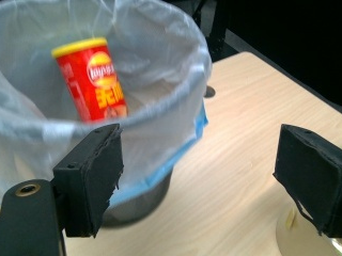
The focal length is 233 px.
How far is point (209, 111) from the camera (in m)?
0.553
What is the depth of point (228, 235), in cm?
37.4
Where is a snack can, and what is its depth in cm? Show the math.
Location: (92, 80)
Edge pixels: (69, 89), (116, 74)
Size in pixels = sqrt((116 - 69)^2 + (89 - 74)^2) = 49 px
Physical size ≈ 5.9 cm
Depth = focal length * physical size / size in pixels = 233 * 5.9 / 49 = 28.1 cm
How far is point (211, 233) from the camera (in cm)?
37.4
